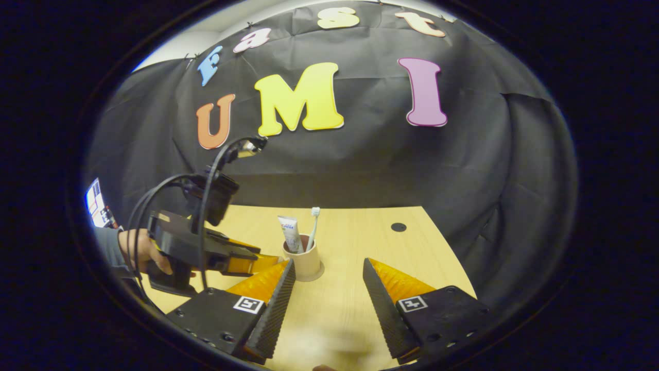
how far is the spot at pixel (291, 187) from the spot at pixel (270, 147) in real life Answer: Approximately 21.3 cm
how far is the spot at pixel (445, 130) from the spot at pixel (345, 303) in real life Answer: Approximately 65.3 cm
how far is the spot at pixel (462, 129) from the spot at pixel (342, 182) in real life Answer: Approximately 52.1 cm
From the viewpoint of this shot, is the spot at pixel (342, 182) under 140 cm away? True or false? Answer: True
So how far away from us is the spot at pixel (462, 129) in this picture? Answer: Approximately 41.0 cm
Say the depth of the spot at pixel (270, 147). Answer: Approximately 61.9 cm
